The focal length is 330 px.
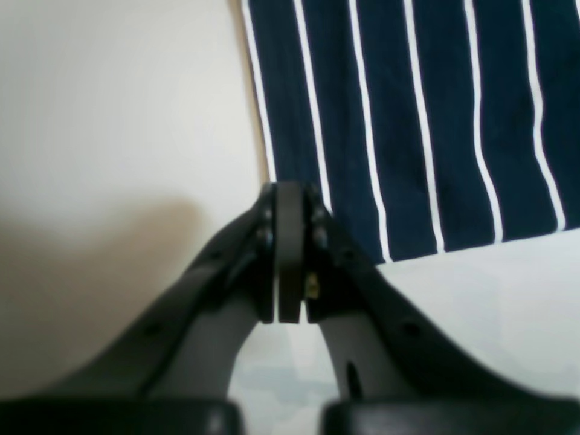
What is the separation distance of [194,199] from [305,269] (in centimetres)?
9.6

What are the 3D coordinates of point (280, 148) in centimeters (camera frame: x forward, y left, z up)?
(16.5, 0.5, 3.5)

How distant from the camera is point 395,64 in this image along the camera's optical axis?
15.7cm

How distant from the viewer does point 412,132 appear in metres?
0.160

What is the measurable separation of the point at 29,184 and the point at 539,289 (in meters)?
0.279

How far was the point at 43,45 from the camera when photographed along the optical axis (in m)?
0.177

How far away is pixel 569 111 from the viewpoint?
156 mm

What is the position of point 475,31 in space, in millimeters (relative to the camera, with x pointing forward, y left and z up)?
(153, -86, 86)

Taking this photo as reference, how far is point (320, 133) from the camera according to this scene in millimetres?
163

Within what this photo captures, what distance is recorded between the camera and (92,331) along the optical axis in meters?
0.189

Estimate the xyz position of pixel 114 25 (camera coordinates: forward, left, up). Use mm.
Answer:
(171, 92, 101)

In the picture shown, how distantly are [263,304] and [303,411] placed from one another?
0.109 m

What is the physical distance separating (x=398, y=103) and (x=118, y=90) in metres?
0.145

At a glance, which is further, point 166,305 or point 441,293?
point 441,293

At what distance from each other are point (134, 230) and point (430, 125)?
163 millimetres

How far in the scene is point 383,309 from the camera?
6.7 cm

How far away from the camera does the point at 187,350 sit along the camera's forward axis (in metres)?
0.061

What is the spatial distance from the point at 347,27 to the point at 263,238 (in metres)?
0.120

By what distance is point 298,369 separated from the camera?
0.175 metres

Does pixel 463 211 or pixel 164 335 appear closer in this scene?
pixel 164 335
